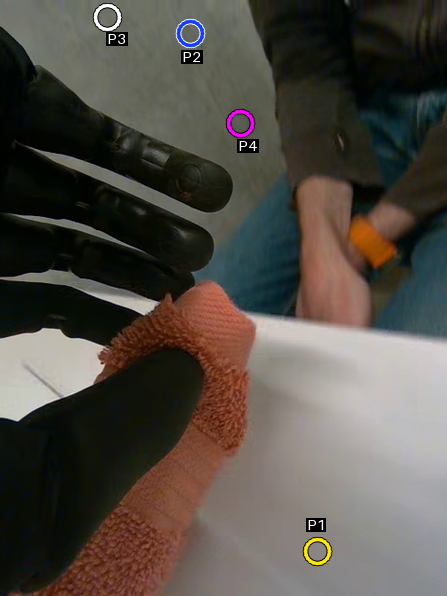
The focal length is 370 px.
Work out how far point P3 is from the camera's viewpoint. 78 centimetres
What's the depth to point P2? 89 centimetres
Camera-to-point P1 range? 16 centimetres
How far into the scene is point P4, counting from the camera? 106 centimetres
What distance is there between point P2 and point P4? 26 centimetres
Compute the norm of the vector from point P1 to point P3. 99 centimetres
